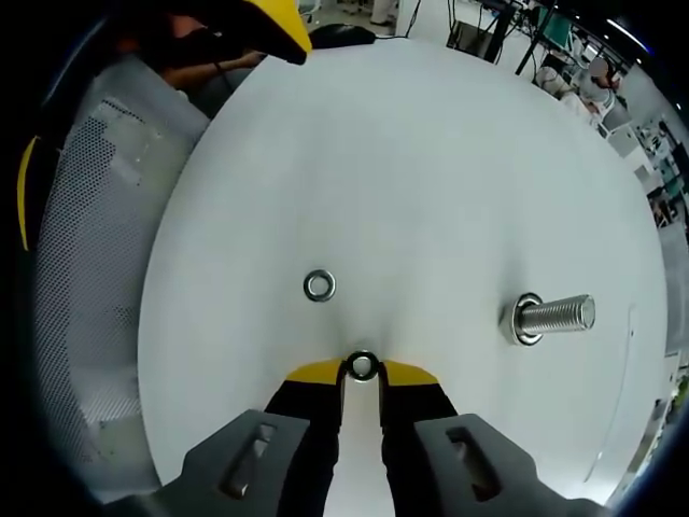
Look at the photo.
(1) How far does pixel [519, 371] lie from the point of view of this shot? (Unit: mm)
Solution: 116 mm
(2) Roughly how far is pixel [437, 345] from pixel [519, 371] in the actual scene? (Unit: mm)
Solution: 73 mm
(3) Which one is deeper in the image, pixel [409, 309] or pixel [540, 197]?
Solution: pixel [540, 197]
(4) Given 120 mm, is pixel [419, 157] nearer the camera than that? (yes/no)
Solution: no
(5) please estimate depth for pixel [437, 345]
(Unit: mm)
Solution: 123 mm
